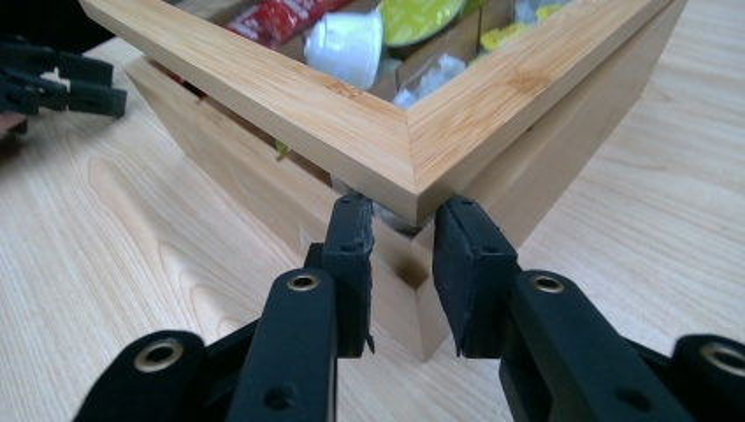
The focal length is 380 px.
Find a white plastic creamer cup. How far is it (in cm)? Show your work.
Pixel: (345, 39)
Edge pixels: (304, 50), (380, 50)
Size in pixels = 380 - 304 = 76 px
Actual size: about 4.1 cm
Depth = focal length * actual size / size in pixels = 380 * 4.1 / 76 = 20.5 cm
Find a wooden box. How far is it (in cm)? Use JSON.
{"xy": [494, 141], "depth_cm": 10.2}
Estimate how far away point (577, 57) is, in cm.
13.3
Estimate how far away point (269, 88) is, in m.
0.133
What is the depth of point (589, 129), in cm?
18.6
